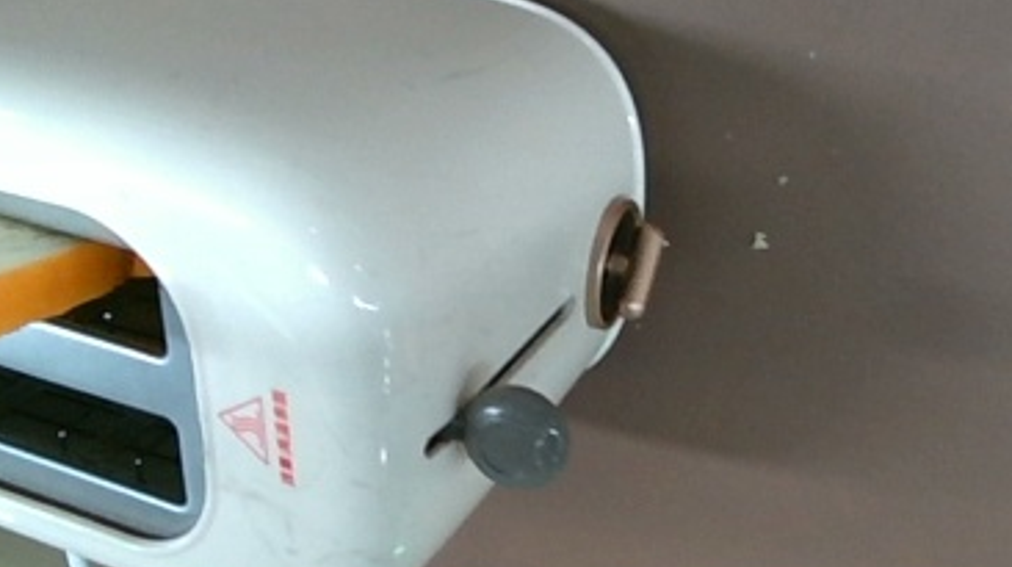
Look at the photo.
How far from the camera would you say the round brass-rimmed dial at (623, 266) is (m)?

0.313 m

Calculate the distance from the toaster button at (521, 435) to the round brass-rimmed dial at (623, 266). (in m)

0.099 m

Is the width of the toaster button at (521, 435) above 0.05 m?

No

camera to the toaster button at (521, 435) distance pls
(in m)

0.226 m

